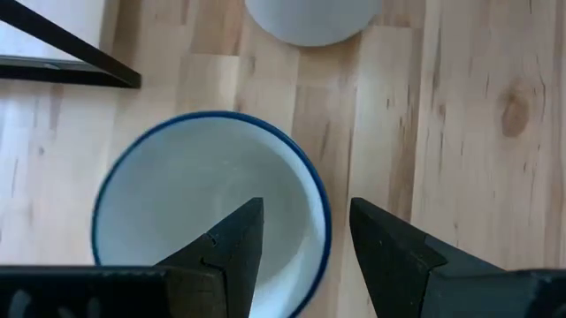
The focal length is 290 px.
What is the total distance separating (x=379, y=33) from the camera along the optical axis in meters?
0.206

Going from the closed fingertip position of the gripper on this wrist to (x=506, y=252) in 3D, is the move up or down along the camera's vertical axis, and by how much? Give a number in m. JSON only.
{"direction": "down", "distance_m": 0.042}

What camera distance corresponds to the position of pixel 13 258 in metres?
0.212

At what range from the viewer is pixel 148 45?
0.711 ft

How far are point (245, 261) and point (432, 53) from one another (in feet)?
0.662

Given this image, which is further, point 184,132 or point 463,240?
point 463,240

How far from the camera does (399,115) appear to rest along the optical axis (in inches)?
7.92

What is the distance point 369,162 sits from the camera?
0.200 meters

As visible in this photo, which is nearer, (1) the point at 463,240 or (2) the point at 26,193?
(1) the point at 463,240

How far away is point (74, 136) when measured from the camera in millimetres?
215

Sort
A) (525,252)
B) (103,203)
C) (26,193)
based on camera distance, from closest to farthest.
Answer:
(103,203) → (525,252) → (26,193)

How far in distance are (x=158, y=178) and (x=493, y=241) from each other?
212 millimetres

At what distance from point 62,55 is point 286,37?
0.143m

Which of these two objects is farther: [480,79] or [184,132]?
[480,79]

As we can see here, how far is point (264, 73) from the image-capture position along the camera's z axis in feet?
0.687

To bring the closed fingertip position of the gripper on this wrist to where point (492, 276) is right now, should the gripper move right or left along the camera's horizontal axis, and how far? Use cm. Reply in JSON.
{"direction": "right", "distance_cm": 2.2}

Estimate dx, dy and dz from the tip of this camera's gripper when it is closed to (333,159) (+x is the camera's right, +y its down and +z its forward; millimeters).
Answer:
(24, -21, 92)

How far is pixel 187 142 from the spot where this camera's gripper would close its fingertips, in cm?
5.5

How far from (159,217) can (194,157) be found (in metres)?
0.029

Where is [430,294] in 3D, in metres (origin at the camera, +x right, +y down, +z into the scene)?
(0.030, 0.028, 0.059)

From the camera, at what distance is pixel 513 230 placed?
0.626 feet

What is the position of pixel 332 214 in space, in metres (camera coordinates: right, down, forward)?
(0.033, 0.037, 0.200)

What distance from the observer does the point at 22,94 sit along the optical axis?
22.0cm

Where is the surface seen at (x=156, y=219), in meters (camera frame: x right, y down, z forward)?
(-0.053, 0.024, 0.118)

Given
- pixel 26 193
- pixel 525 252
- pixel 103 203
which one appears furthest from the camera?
pixel 26 193

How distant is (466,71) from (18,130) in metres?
0.337

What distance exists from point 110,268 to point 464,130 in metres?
0.221
